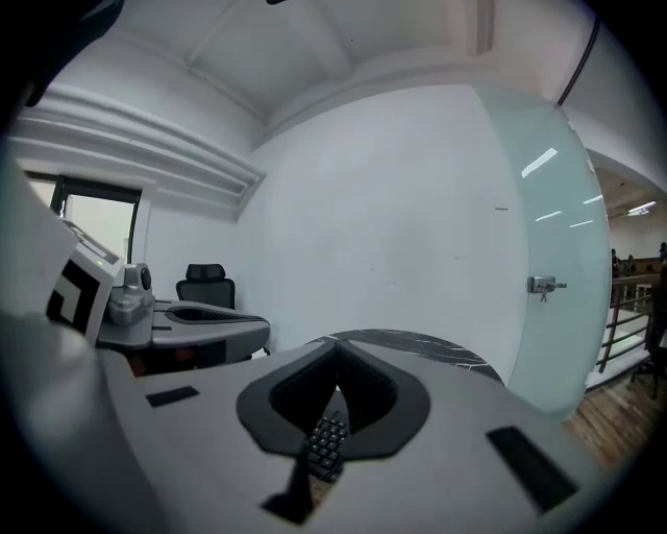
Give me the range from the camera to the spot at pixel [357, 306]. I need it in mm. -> I'd say 967 millimeters.
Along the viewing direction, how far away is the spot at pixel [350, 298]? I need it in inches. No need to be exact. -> Estimated at 39 inches.
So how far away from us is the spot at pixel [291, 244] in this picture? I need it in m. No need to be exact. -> Depth: 1.24 meters.
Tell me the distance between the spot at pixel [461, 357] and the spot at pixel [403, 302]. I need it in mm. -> My estimate is 406 millimeters.
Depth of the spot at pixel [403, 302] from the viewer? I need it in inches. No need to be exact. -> 33 inches.
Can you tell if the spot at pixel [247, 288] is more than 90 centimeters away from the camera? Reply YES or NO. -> YES.
